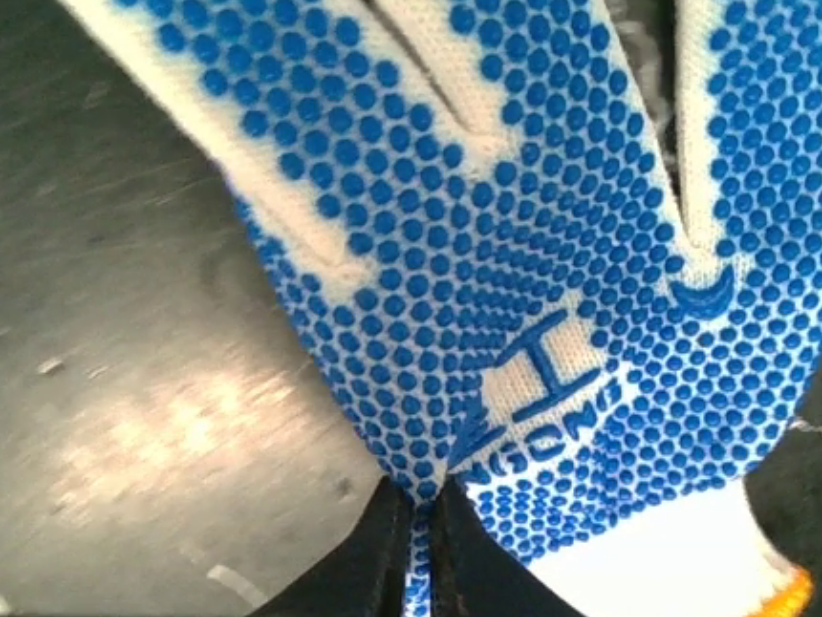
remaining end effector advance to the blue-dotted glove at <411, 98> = 2.2 centimetres.
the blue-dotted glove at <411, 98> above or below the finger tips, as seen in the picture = Above.
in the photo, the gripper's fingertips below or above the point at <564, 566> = Above.
